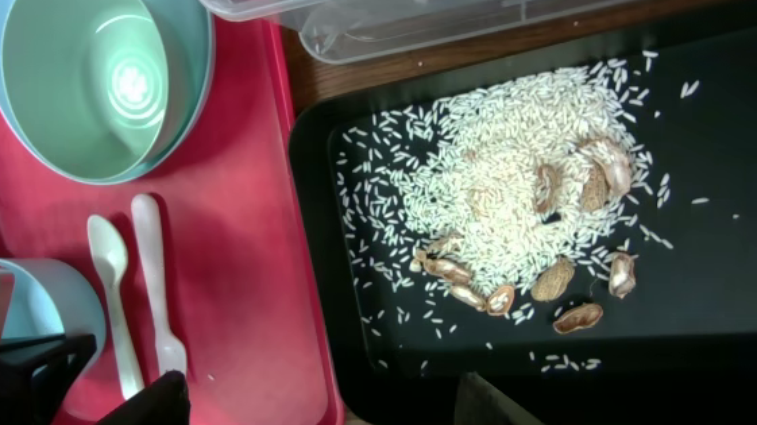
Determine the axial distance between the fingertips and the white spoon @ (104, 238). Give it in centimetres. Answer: It's 21.7 centimetres.
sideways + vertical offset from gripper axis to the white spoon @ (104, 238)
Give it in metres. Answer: Shift 0.161 metres left and 0.066 metres down.
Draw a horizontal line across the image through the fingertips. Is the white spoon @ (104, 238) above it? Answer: Yes.
